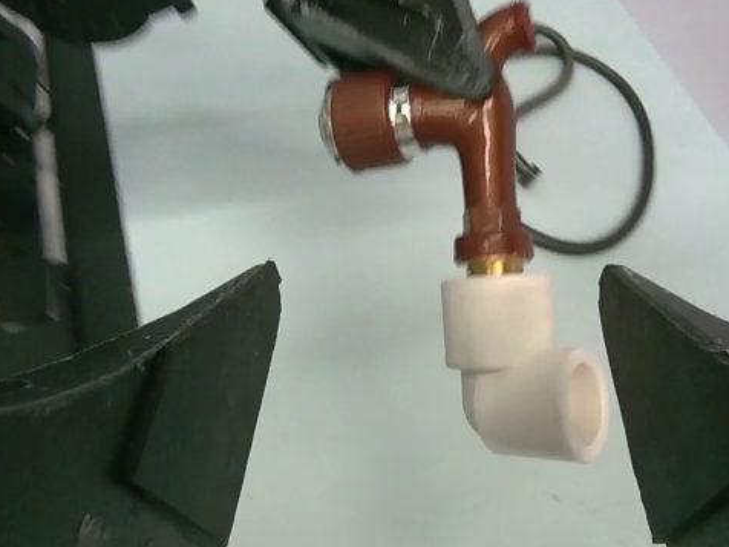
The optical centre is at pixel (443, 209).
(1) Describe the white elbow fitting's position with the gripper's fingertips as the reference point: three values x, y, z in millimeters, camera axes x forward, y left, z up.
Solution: (23, -28, -37)
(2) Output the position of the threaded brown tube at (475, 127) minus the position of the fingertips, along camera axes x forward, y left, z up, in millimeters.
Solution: (58, -12, 45)
